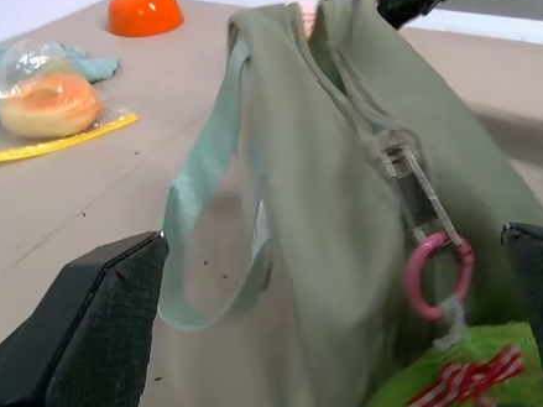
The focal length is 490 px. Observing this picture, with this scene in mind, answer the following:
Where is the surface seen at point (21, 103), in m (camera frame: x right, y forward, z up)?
(-0.218, 0.440, 0.088)

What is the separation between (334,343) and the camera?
0.421ft

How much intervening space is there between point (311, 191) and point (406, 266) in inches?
1.46

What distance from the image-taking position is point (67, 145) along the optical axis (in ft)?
1.537

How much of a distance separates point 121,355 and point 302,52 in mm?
148

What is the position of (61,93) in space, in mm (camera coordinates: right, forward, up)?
(-190, 454, 100)

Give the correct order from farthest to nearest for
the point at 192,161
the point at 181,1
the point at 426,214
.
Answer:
the point at 181,1 → the point at 192,161 → the point at 426,214

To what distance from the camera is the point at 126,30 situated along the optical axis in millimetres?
669

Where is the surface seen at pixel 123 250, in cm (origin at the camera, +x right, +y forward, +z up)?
(-2.6, 8.7, -0.8)

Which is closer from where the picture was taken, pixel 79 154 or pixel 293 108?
pixel 293 108

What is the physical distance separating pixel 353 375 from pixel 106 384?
0.078 m

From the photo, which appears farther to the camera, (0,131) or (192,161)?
(0,131)

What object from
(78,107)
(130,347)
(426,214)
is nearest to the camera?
(130,347)

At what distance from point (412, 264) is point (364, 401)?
0.134 ft

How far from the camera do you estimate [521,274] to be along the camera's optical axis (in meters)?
0.094

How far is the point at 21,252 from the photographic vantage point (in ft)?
1.172

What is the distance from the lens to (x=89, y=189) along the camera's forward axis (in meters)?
0.411

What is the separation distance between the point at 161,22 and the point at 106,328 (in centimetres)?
67.1

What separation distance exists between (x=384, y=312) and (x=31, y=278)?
28.1 cm

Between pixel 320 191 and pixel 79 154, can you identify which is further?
pixel 79 154

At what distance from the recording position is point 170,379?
264 mm

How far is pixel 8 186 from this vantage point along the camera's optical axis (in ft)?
1.396

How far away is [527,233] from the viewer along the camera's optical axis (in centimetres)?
9.3
